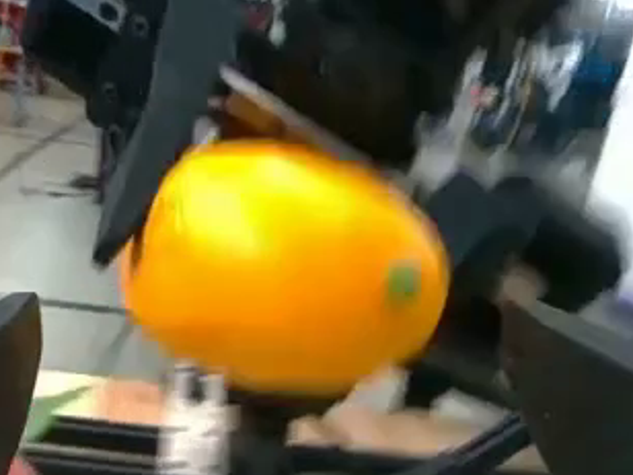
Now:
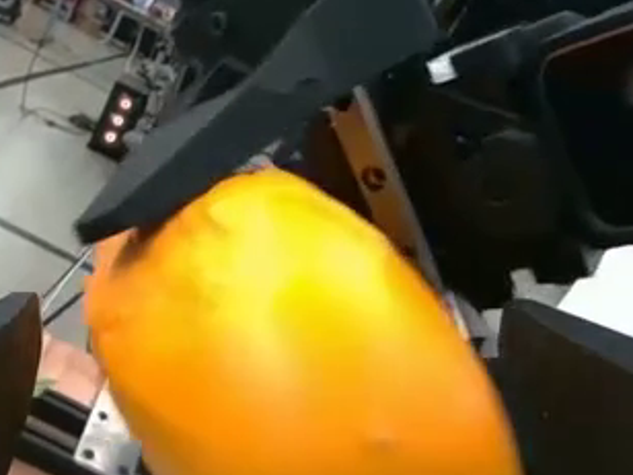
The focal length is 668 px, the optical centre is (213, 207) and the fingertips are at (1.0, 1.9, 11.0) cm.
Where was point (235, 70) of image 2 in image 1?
[134, 117]
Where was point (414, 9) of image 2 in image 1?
[220, 8]
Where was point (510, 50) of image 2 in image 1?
out of view
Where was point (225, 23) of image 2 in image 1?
[115, 88]
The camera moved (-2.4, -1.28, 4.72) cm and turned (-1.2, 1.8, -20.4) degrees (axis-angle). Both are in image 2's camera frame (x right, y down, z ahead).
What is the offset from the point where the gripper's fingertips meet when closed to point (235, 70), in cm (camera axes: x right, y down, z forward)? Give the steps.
Same point in image 1: (134, 117)
Lens distortion: small
Corrected for the turn = (134, 117) rotated by (1.2, -1.8, 20.4) degrees = (152, 77)
Shift in x = 152 - 235 = -83 px
Pixels from centre = 152 - 213 = -61 px
Depth = (focal length * move right - pixels from centre * move ahead) / shift = (668 * (-2.4) - (-61) * 4.72) / (-83) = (-1603.2 - (-287.92)) / (-83) = -1315.28 / (-83) = 15.8 cm
Right of the camera = (x - centre x) * depth / focal length = (235 - 213) * 15.8 / 668 = 0.5 cm
Down from the camera = (y - centre y) * depth / focal length = (70 - 207) * 15.8 / 668 = -3.2 cm
From the fingertips = (right, down, depth) - fingertips = (0.5, -3.2, 15.8) - (1.0, 1.9, 11.0) = (-0.5, -5.1, 4.8) cm
If I closed now, would that point be between the fingertips? no
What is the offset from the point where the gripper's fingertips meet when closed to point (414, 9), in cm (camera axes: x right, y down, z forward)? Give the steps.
Same point in image 1: (220, 8)
Lens distortion: small
Corrected for the turn = (220, 8) rotated by (1.2, -1.8, 20.4) degrees = (271, 5)
Shift in x = 271 - 414 = -143 px
Pixels from centre = 271 - 213 = 58 px
Depth = (focal length * move right - pixels from centre * move ahead) / shift = (668 * (-2.4) - 58 * 4.72) / (-143) = (-1603.2 - 273.76) / (-143) = -1876.96 / (-143) = 13.1 cm
Right of the camera = (x - centre x) * depth / focal length = (414 - 213) * 13.1 / 668 = 3.9 cm
Down from the camera = (y - centre y) * depth / focal length = (9 - 207) * 13.1 / 668 = -3.9 cm
From the fingertips = (right, down, depth) - fingertips = (3.9, -3.9, 13.1) - (1.0, 1.9, 11.0) = (2.9, -5.8, 2.1) cm
If I closed now, would that point be between the fingertips? no
